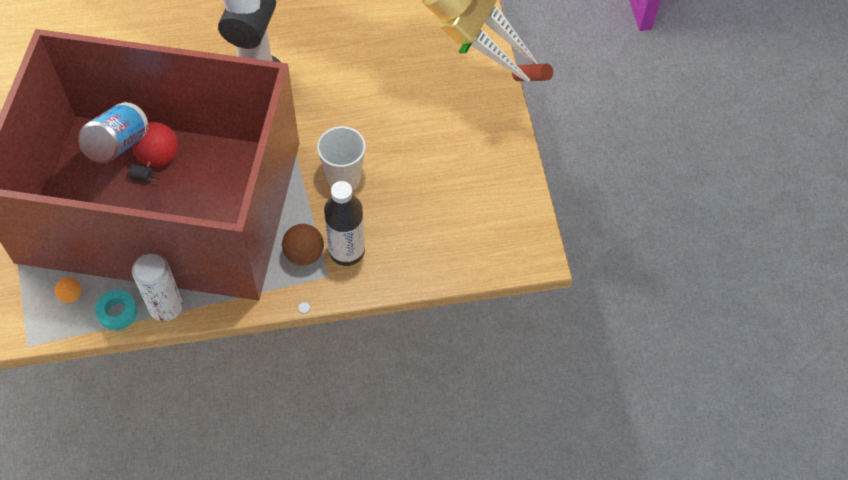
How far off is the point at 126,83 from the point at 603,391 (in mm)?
1175

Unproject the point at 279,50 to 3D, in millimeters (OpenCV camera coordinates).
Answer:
(-258, -338, 2026)

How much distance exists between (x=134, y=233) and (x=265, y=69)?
321mm

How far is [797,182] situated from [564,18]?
0.71 metres

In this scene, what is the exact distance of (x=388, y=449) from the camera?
232.8 centimetres

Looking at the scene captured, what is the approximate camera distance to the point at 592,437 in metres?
2.35

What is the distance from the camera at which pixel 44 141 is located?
6.014 feet

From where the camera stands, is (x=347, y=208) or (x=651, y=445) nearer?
(x=347, y=208)

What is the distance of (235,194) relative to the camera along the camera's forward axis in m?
1.88

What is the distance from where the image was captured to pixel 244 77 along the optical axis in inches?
69.65

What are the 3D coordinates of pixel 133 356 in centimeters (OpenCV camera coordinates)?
(-61.8, 24.8, 241.9)

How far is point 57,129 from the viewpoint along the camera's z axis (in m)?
1.88

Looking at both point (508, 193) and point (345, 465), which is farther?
point (345, 465)

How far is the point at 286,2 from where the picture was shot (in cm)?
208.0

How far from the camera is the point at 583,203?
2622 mm

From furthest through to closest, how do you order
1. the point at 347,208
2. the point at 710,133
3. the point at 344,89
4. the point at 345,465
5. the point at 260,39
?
the point at 710,133 > the point at 345,465 > the point at 344,89 > the point at 260,39 > the point at 347,208

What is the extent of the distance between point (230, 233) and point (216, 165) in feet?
1.08
